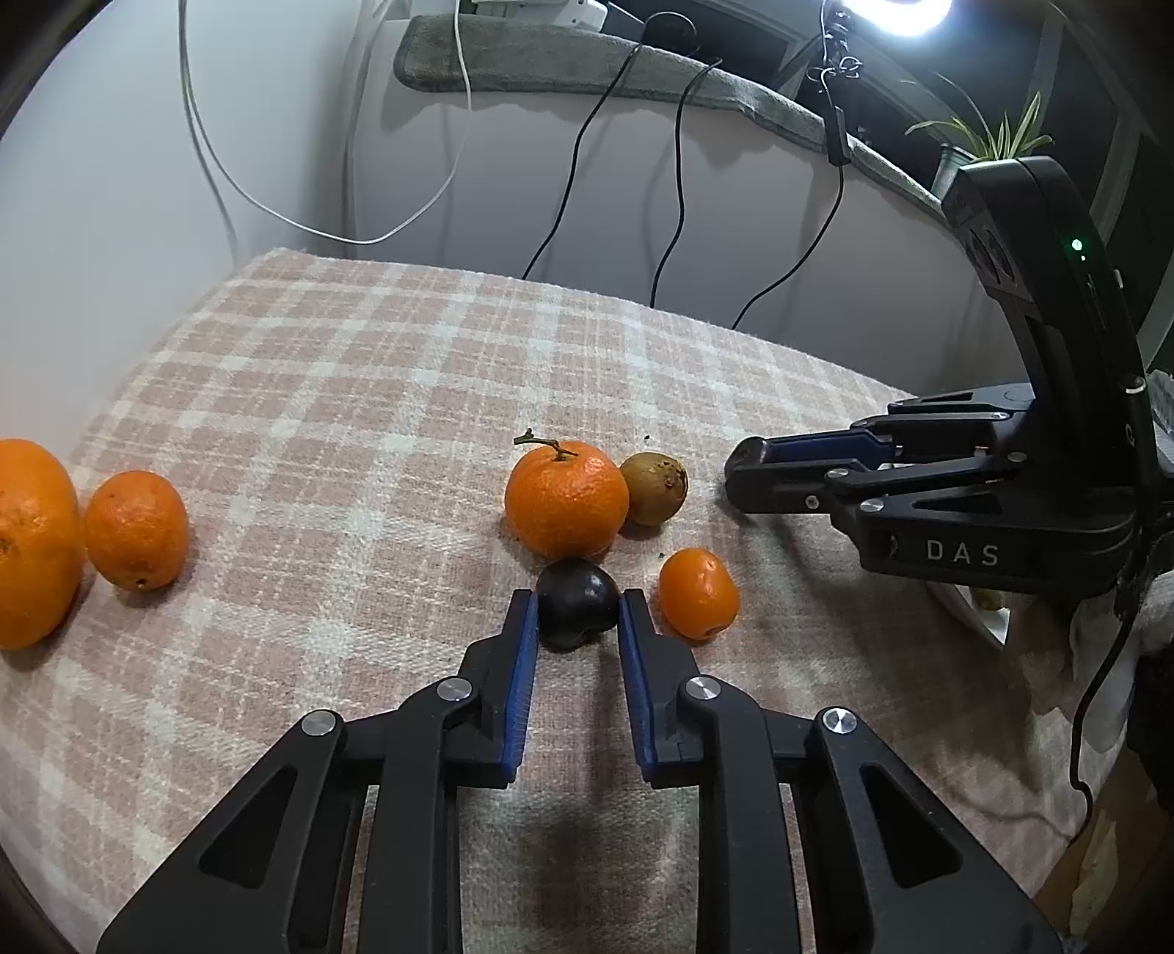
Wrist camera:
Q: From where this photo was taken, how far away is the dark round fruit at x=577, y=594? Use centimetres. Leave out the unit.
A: 11.6
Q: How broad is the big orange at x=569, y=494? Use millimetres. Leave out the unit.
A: 36
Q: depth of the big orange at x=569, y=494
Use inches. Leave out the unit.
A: 4.9
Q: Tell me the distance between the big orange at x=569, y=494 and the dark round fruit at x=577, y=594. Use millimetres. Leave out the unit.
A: 27
